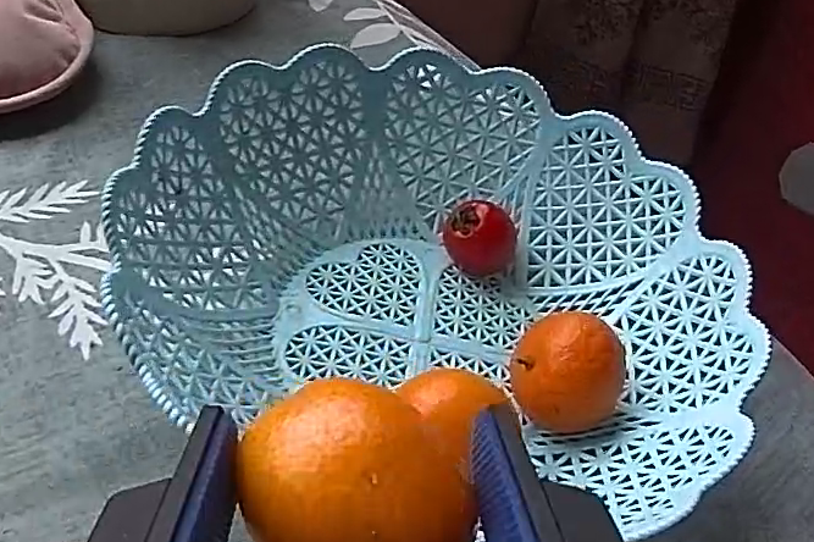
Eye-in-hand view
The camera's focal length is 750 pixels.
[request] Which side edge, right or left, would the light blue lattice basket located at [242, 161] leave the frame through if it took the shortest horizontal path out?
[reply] left
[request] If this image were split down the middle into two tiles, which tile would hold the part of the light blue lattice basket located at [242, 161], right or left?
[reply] left
